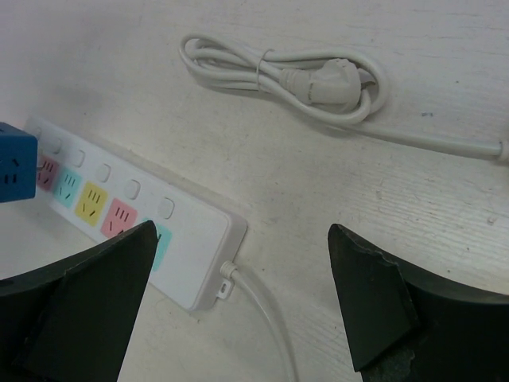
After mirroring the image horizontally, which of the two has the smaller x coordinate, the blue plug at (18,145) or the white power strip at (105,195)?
The white power strip

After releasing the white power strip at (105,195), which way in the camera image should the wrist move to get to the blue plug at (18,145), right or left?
Left

